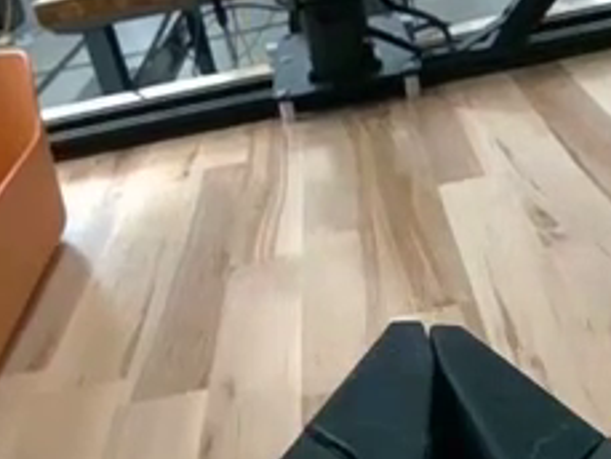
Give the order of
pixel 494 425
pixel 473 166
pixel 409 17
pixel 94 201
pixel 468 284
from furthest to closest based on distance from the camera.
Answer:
pixel 409 17 > pixel 94 201 > pixel 473 166 > pixel 468 284 > pixel 494 425

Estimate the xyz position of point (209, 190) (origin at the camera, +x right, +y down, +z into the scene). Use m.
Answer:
(-0.071, -0.029, 0.658)

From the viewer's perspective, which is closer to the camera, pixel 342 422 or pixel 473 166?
pixel 342 422

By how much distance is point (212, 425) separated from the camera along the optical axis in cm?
39.5

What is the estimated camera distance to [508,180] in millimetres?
552

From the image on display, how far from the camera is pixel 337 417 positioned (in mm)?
78

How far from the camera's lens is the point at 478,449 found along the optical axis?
0.252ft

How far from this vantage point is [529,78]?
2.360 ft

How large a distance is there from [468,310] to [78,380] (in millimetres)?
203

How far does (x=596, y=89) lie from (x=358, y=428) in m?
0.638

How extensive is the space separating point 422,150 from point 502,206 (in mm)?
122

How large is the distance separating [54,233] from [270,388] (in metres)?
0.235

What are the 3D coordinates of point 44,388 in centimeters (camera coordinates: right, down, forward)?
(-13.4, 8.2, 45.8)

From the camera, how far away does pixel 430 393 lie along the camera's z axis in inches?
3.34

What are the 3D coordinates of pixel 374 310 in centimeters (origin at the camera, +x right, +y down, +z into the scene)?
(3.7, 4.2, 44.9)

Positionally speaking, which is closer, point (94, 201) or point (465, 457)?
point (465, 457)

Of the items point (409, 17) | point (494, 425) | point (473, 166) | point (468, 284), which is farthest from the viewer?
point (409, 17)

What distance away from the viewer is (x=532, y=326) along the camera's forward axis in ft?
1.325

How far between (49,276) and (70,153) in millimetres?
250

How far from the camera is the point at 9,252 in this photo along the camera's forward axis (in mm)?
498

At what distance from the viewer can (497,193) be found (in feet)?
1.773

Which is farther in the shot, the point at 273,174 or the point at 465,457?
the point at 273,174

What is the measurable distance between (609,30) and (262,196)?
0.352 m
